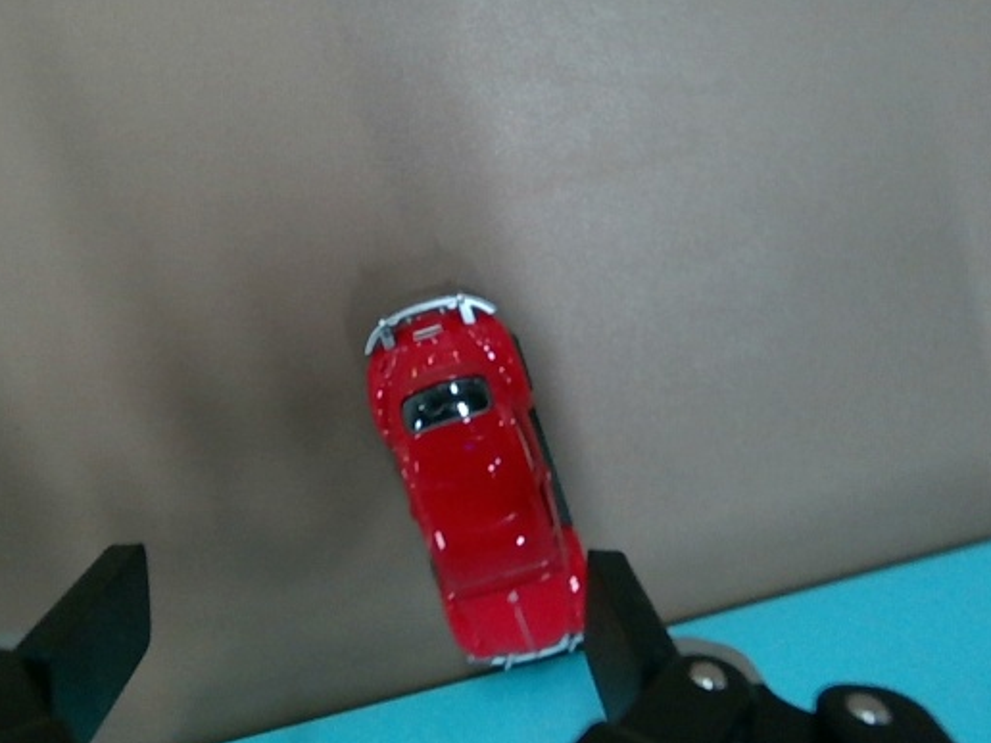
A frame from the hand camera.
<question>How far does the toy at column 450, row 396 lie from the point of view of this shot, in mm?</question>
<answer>200 millimetres</answer>
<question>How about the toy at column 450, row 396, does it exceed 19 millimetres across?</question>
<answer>yes</answer>
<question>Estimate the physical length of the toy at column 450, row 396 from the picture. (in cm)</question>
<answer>11.0 centimetres</answer>
